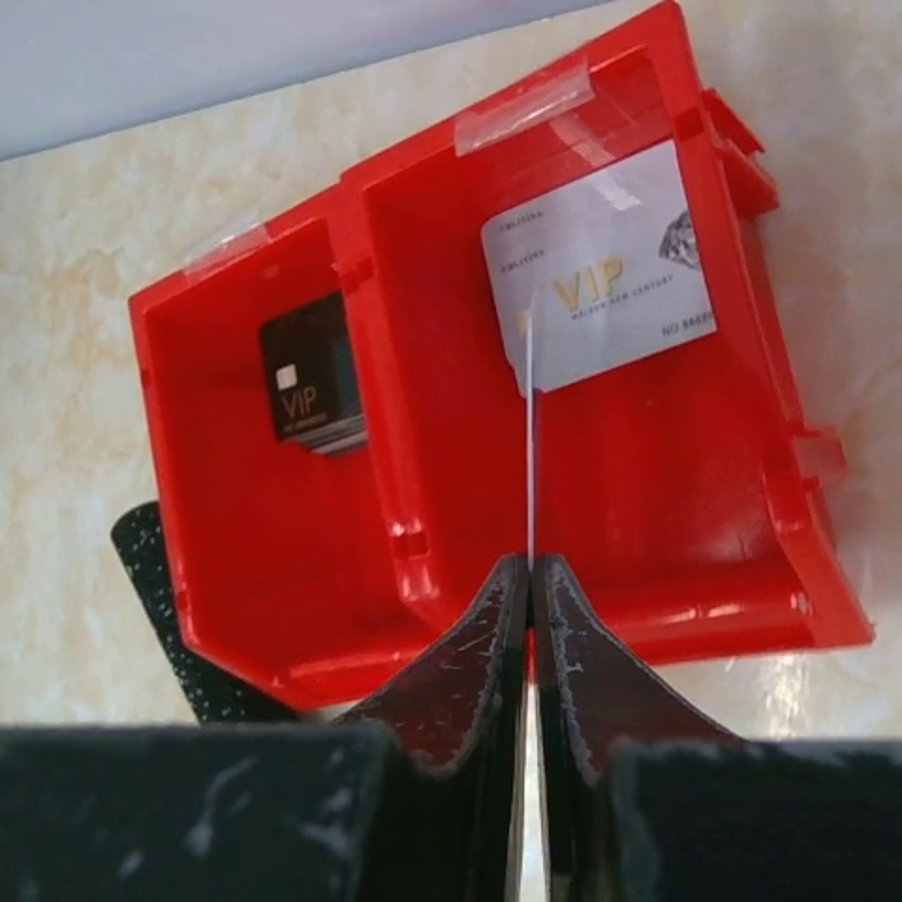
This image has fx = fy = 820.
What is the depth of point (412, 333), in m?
0.264
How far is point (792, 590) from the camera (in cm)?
23.2
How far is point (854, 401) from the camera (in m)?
0.263
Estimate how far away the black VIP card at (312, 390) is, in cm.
35.1
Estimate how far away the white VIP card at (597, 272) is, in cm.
28.8
